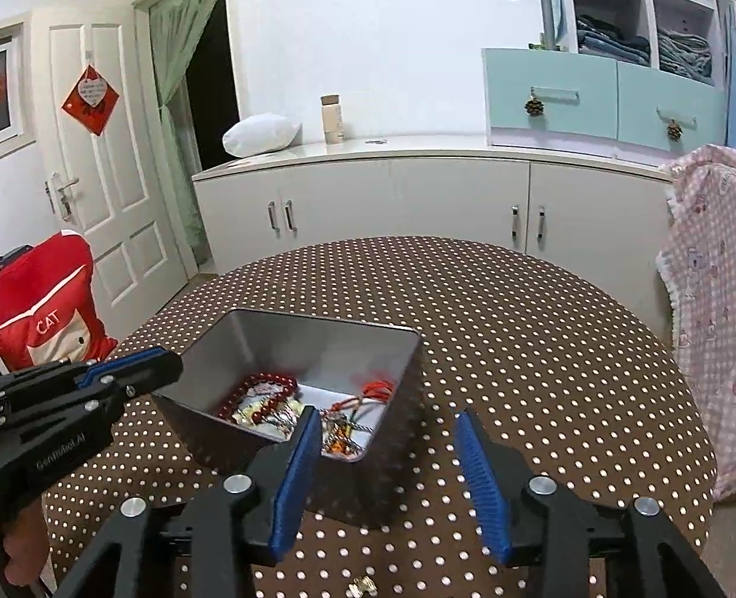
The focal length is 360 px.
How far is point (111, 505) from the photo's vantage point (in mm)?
174

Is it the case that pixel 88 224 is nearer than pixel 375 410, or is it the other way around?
pixel 375 410

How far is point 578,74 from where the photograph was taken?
0.700 metres

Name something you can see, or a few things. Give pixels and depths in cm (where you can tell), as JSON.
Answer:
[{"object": "brown polka-dot cloth", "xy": [536, 354], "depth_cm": 26.3}, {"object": "red bead bracelet", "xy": [265, 384]}]

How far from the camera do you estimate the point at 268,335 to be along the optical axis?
0.250 m

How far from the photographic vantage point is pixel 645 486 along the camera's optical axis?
144 mm

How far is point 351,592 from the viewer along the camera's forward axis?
13.2 centimetres

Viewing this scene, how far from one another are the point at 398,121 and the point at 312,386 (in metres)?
1.282

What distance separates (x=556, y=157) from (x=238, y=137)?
116.5 centimetres

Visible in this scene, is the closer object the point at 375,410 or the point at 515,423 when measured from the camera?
the point at 515,423

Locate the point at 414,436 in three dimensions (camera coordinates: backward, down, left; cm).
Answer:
(-20.8, 8.2, -2.8)

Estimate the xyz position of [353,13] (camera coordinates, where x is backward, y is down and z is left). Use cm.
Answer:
(-110.7, -112.9, 7.5)

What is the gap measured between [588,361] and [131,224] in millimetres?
2170

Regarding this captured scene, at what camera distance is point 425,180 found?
3.057 feet

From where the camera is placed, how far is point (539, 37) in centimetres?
91.8

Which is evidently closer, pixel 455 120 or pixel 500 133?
pixel 500 133

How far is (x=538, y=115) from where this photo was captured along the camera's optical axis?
0.806 meters

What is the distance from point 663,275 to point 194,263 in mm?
2525
